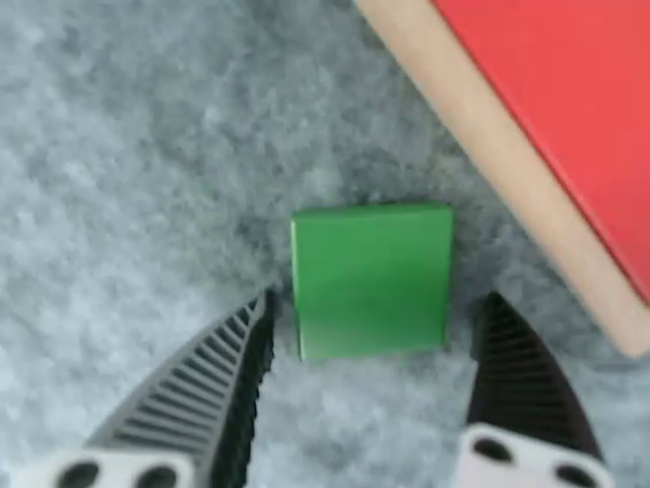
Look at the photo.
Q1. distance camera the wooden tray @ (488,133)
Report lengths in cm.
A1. 9.0 cm

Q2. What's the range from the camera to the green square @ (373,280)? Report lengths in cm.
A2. 10.0 cm

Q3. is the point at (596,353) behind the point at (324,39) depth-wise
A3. yes

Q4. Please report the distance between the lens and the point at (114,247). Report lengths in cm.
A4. 11.2 cm

